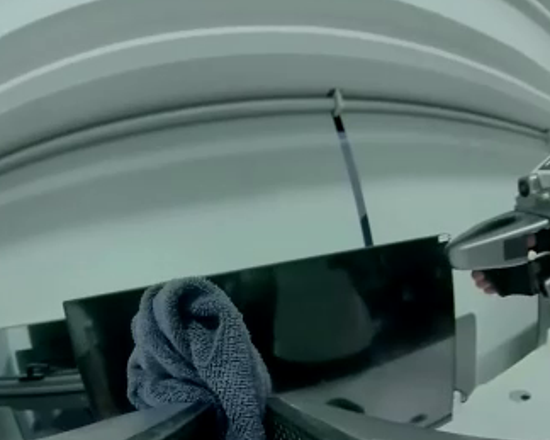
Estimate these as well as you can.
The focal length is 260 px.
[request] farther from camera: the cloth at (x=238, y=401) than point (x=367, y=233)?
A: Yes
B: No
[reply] B
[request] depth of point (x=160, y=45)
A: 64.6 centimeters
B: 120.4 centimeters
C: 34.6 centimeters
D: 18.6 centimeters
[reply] A
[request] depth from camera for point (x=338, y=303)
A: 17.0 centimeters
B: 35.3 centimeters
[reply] B
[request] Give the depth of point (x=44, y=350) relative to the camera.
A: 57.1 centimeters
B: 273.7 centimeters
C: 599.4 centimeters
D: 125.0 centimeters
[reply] A
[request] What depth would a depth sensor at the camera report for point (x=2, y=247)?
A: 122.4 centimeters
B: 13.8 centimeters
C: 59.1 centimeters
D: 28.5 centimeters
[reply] C
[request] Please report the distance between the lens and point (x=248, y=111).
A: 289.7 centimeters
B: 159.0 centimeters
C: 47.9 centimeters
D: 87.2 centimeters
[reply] D
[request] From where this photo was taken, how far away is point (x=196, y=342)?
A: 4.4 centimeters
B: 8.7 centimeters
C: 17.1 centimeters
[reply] B
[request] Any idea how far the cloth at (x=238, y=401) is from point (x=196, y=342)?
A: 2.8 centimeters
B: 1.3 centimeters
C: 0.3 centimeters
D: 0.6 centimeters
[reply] A
